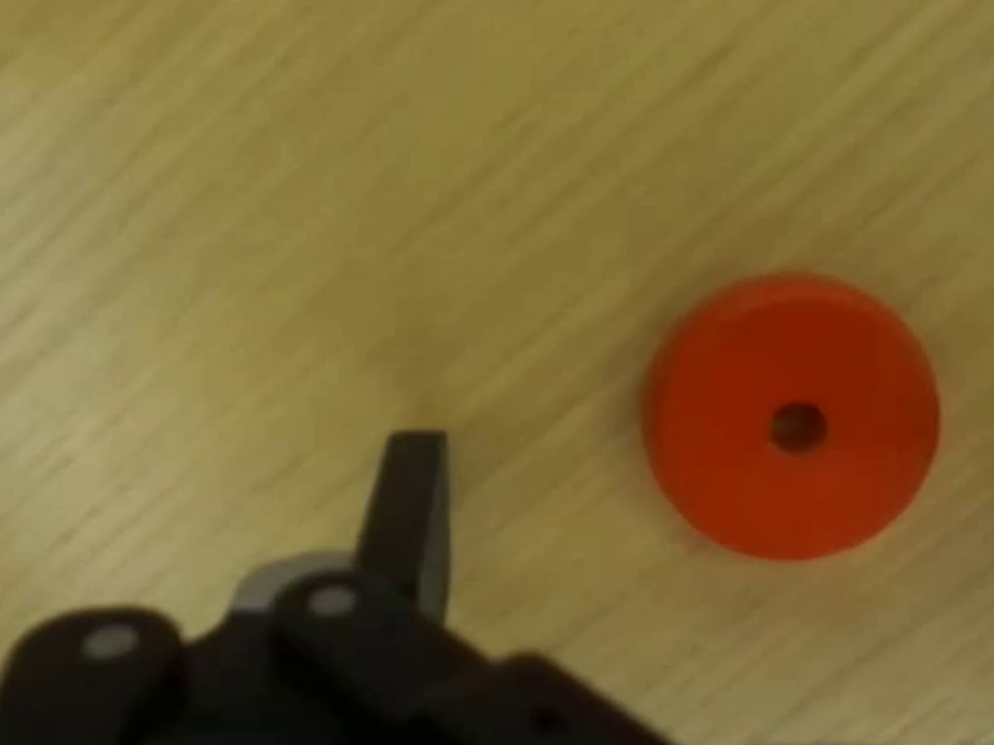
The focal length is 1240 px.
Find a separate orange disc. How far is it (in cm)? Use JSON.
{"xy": [789, 403], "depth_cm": 15.5}
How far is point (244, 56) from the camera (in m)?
0.152
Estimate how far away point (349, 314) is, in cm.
16.0
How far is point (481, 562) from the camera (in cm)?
17.0
